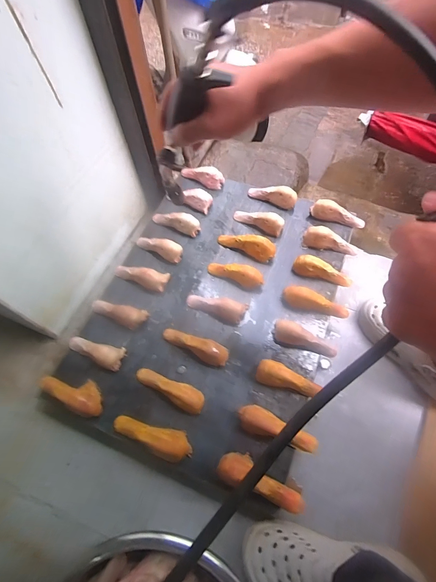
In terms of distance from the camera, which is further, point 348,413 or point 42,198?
point 348,413

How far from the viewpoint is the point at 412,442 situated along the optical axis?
1.989ft

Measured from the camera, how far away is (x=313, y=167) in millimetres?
1759

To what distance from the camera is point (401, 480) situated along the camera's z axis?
0.575 m

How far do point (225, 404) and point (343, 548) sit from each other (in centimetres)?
29.7

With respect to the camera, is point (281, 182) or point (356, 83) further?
point (281, 182)

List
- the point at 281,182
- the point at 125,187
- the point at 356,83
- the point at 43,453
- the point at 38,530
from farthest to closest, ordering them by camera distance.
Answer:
the point at 281,182 → the point at 125,187 → the point at 43,453 → the point at 38,530 → the point at 356,83

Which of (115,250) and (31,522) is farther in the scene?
(115,250)

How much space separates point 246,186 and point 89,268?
475mm

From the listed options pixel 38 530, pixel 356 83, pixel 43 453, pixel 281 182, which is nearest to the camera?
pixel 356 83

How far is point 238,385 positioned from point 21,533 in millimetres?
484

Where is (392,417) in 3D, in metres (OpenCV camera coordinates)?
(0.372, 0.271, 0.632)

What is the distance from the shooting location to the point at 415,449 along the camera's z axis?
600 millimetres

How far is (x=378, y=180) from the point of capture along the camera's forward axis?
1658 mm

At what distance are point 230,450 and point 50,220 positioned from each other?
56.7 cm

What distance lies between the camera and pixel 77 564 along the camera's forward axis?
1.635ft

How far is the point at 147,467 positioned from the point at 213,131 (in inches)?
23.44

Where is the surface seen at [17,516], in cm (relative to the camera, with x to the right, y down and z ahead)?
(-38.2, 43.0, 56.4)

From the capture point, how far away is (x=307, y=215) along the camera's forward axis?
796 mm

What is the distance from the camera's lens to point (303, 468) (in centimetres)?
57.3

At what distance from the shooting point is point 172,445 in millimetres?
512

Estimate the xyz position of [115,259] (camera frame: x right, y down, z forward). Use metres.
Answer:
(-0.295, -0.092, 0.851)

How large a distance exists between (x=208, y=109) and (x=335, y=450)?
0.646 m
